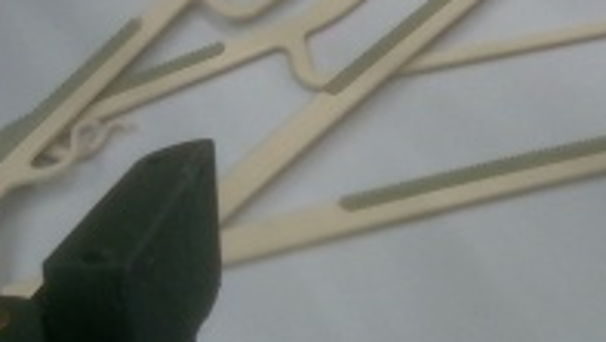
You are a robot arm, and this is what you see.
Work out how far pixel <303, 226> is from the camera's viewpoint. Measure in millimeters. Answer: about 217 millimeters
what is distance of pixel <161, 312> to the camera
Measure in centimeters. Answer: about 7.9 centimeters
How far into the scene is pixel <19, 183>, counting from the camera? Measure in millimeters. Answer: about 230 millimeters
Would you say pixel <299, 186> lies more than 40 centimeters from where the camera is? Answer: nope
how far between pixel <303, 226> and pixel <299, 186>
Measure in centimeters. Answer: about 1.5 centimeters
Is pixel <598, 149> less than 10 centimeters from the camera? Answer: nope
